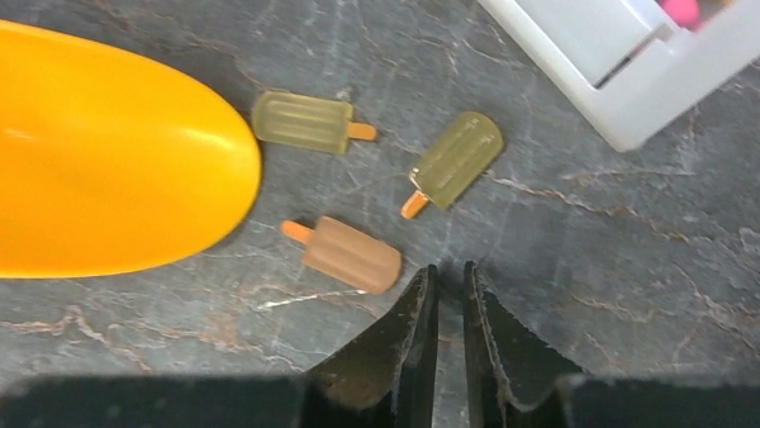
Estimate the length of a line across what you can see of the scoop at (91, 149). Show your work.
Actual size ≈ 5.7 cm
Opposite edges: (91, 41), (91, 275)
Apparent size = 275 - 41 = 234 px
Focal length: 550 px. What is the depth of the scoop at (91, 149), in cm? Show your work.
Distance = focal length * actual size / apparent size = 550 * 5.7 / 234 = 13.4 cm
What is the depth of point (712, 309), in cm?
15.1
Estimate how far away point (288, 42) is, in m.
0.157
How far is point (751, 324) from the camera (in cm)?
15.1
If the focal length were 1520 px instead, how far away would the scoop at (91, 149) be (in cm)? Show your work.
Distance = focal length * actual size / apparent size = 1520 * 5.7 / 234 = 37.0 cm
